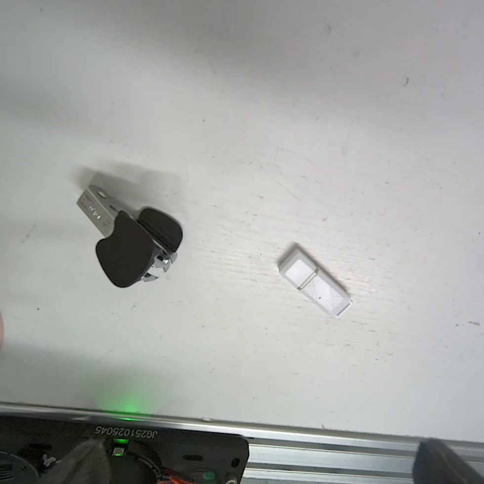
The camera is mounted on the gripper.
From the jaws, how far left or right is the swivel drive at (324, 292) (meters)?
0.038 m right
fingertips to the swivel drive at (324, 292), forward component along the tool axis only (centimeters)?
11.9 cm
